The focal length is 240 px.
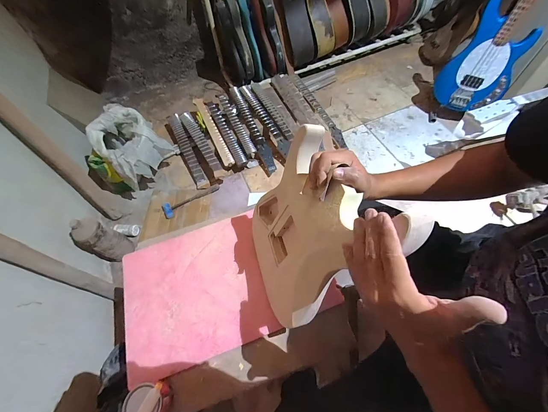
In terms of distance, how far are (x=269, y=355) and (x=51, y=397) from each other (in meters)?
0.601

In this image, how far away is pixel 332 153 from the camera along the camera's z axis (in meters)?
0.367

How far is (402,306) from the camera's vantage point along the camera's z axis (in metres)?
0.237

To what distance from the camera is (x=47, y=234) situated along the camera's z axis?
920mm

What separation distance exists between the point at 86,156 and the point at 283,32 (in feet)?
4.197

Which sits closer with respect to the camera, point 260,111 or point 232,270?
point 232,270

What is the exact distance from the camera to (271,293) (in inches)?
21.61

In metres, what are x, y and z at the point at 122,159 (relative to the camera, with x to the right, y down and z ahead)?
(-0.659, -0.200, 1.040)

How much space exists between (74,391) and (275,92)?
1.540 metres

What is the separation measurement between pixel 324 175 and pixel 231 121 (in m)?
1.159

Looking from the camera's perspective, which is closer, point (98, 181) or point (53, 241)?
point (53, 241)

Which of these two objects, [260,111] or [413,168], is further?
[260,111]

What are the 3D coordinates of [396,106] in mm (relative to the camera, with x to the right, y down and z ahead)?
(748, -602, 1455)

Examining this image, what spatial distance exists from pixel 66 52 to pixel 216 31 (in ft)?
2.725

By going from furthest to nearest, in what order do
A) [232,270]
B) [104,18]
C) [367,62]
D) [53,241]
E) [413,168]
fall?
[367,62] > [104,18] > [53,241] > [232,270] > [413,168]

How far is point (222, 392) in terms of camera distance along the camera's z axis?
53.7 cm

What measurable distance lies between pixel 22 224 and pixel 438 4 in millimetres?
2740

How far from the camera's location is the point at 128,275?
66.0cm

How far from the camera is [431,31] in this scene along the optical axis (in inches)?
67.07

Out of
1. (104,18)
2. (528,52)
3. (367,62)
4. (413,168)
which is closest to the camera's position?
(413,168)

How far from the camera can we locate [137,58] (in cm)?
149.4

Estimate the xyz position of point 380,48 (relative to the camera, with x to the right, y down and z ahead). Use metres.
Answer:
(0.749, -1.110, 1.685)

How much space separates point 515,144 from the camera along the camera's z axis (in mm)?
332
